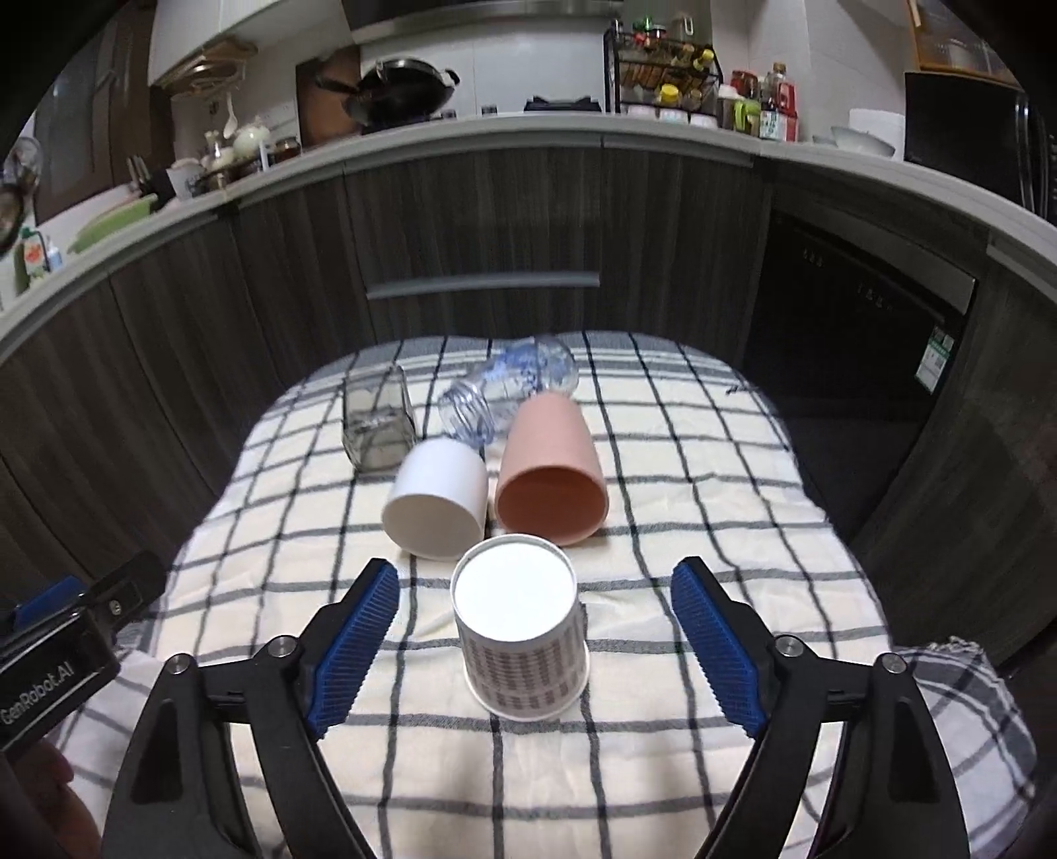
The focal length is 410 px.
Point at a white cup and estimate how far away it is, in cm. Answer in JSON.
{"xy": [440, 506], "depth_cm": 23.9}
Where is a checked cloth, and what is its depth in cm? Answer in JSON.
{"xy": [694, 503], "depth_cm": 30.3}
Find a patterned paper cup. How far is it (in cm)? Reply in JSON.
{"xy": [522, 635], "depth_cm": 13.9}
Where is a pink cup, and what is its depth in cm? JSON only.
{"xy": [552, 480], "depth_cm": 26.1}
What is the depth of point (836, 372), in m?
0.578
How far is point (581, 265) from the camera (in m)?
0.882
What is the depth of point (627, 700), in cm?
19.4
